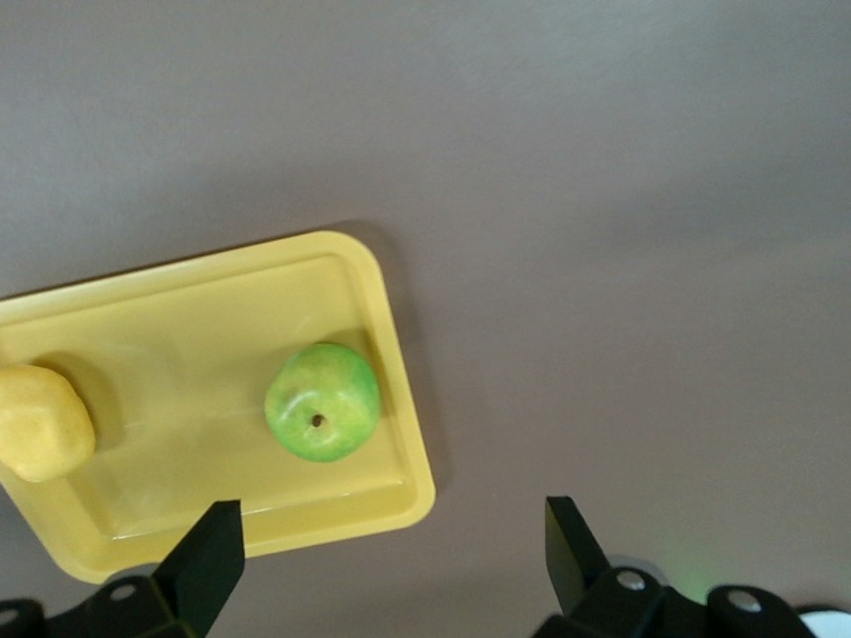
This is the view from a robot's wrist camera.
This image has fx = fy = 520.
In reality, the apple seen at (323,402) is 8 cm wide.
